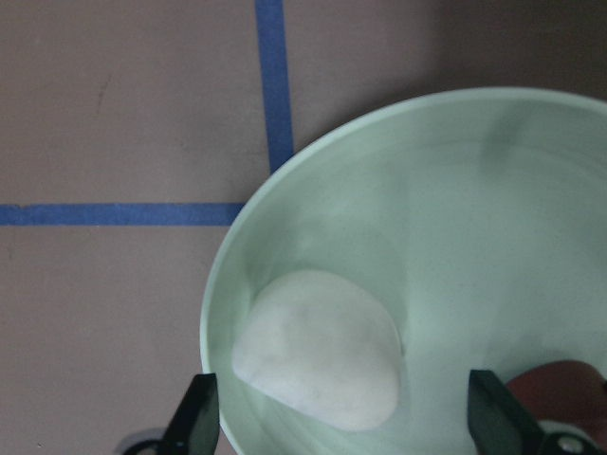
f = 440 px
Which one is deeper in the image, the surface at (x=526, y=406) or the surface at (x=32, y=437)?
Answer: The surface at (x=32, y=437)
how far away is the surface at (x=526, y=406) from the surface at (x=32, y=437)
Answer in mm. No need to be exact.
Answer: 249 mm
From the surface at (x=64, y=315), how far is the surface at (x=229, y=49)? Answer in mm. No need to be exact.
Answer: 146 mm
What's the extra depth of the surface at (x=64, y=315) beyond the surface at (x=468, y=245)? Answer in mm. No need to be exact.
Answer: 44 mm
What is the distance between the surface at (x=468, y=245) and the surface at (x=140, y=66), measured point to point? Answer in mm. No need to be exact.
Answer: 141 mm
Camera-to-surface at (x=584, y=89) range? Answer in mm. No need to be exact.
Answer: 147 mm
